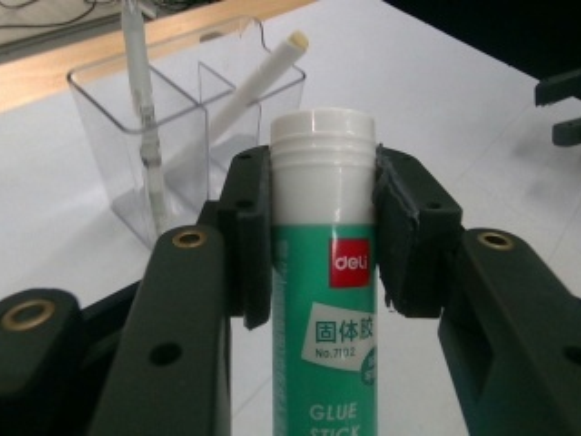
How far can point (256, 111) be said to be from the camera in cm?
23.9

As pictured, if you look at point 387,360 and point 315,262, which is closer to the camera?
point 315,262

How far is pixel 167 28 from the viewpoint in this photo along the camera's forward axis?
0.47 m

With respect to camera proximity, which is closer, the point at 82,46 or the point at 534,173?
the point at 534,173

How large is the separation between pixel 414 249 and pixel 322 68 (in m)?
0.39

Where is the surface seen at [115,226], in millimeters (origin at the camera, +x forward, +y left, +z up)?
(266, 118, -6)

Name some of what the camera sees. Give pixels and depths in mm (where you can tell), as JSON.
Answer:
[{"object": "white marker", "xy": [260, 86], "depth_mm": 221}, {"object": "clear pen", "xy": [140, 100]}, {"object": "glue stick", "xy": [324, 273], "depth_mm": 93}]

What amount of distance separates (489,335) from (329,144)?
5.6cm

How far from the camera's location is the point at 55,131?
31.2 centimetres

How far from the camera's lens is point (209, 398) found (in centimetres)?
4.8

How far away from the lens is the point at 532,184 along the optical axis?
0.35 metres

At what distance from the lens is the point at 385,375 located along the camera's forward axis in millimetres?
226

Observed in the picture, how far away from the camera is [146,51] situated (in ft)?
0.70

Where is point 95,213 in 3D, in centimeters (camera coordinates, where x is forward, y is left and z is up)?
(26.9, 13.3, 0.3)

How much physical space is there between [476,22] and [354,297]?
1.23 metres

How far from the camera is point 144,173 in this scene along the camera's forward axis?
202 millimetres

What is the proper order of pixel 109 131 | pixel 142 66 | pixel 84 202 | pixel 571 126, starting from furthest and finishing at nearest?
pixel 571 126, pixel 84 202, pixel 142 66, pixel 109 131

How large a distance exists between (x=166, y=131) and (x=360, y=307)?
0.14m
